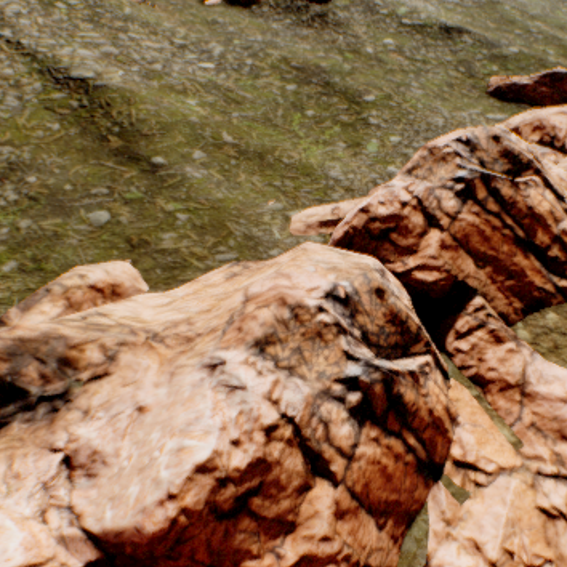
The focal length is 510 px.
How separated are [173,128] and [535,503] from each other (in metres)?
33.8

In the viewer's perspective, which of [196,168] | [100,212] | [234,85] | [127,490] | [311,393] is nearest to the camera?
[127,490]

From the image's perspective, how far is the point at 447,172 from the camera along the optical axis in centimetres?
2955

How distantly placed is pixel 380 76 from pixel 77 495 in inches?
1842

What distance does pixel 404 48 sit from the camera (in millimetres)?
56941

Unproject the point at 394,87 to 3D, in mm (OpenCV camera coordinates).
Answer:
(10794, -18320, 49335)

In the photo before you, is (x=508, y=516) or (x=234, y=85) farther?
(x=234, y=85)

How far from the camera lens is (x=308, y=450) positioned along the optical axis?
16707 mm

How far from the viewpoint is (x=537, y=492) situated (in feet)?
61.7

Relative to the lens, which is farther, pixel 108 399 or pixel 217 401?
pixel 108 399

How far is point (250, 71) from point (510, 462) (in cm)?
4297

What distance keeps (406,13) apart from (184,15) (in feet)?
82.4

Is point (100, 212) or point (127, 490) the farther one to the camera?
point (100, 212)

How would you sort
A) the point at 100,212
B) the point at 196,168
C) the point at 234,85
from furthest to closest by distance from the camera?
the point at 234,85 → the point at 196,168 → the point at 100,212

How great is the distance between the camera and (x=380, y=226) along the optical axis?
27986 mm

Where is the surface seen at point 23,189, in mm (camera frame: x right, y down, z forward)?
(-14999, -5286, 34409)

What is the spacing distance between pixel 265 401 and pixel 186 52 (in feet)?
145

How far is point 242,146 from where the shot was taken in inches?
1570

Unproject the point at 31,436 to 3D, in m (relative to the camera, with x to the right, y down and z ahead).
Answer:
(-8.87, 5.63, 19.86)

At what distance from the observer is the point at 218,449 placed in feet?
49.7

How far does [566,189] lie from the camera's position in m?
34.1

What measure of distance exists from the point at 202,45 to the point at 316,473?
48.5m

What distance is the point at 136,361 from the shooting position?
21916 millimetres
